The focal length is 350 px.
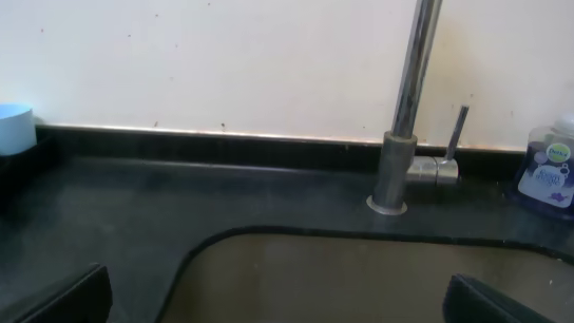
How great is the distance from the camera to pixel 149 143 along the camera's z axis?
18.89 inches

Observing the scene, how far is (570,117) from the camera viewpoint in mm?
386

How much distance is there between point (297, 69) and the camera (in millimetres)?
452

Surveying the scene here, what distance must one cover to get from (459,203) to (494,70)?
177 mm

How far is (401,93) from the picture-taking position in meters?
0.366

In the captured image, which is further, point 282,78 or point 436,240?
point 282,78

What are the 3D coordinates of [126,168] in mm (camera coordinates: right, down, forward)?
(-221, 9, 468)

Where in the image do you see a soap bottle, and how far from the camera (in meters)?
[562, 171], 0.390 meters

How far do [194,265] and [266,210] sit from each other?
0.343 feet

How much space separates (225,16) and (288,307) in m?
0.350

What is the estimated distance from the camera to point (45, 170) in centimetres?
45.7

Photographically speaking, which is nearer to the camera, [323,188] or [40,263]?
[40,263]

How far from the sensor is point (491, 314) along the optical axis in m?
0.077

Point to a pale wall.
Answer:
(210, 50)

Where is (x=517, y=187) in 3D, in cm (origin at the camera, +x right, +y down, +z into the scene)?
(29.5, 3.3, 44.0)

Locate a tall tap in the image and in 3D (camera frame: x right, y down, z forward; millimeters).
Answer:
[415, 93], at (132, -70, 358)

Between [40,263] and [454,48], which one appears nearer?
[40,263]

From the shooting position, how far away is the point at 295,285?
35.4cm

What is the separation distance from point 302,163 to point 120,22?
0.975 feet

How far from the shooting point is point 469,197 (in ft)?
1.427
